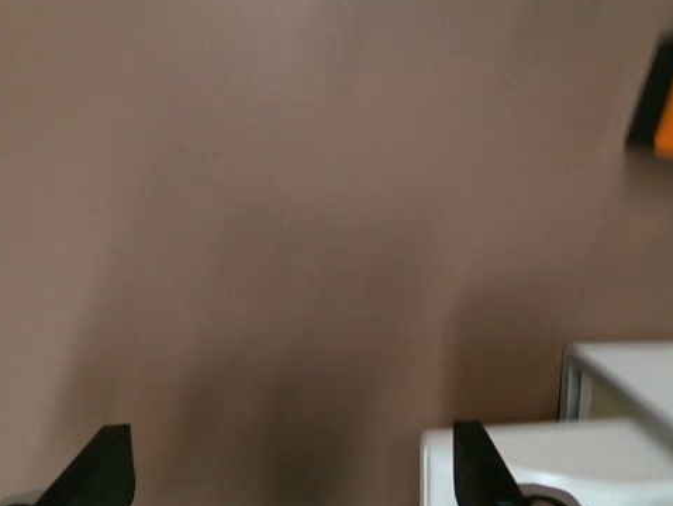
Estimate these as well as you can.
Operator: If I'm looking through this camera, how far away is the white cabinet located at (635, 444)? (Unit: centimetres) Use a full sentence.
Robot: From the viewpoint of this photo, the white cabinet located at (635, 444) is 29.0 cm away.
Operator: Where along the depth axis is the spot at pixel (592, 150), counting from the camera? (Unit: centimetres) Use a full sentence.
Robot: The camera is separated from the spot at pixel (592, 150) by 34.9 cm.
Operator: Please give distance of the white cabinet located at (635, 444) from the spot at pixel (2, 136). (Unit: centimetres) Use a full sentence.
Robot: The distance separating the white cabinet located at (635, 444) and the spot at pixel (2, 136) is roughly 40.2 cm.
